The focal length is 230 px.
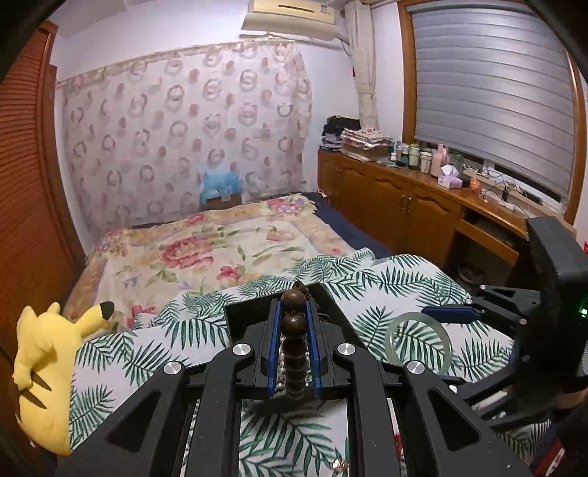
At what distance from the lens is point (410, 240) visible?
1378 millimetres

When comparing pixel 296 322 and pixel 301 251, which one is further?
pixel 301 251

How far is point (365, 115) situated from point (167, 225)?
1.858m

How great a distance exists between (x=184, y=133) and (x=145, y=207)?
0.721m

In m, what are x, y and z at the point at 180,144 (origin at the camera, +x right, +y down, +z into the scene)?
(-0.939, -0.883, 1.564)

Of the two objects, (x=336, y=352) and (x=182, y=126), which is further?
(x=182, y=126)

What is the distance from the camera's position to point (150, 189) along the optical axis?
1.613 meters

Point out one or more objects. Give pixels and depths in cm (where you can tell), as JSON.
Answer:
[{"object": "palm-leaf cloth", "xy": [386, 286], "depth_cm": 36.4}, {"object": "black box", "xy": [243, 316], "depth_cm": 26.5}, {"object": "yellow plush toy", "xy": [48, 367]}, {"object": "pale green bangle", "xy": [443, 339]}]

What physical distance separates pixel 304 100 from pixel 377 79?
74.9cm

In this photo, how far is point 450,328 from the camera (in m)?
0.273

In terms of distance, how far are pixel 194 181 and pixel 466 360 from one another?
2.053 m

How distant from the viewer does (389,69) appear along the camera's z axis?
140.3 cm

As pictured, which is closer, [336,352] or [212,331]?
[336,352]

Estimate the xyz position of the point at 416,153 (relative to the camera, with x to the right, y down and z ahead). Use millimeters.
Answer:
(951, -746, 1447)

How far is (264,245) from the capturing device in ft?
3.347

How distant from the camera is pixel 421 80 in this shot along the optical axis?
48.64 inches

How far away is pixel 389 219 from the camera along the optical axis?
151.5 cm

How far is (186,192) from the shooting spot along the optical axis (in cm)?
178.3
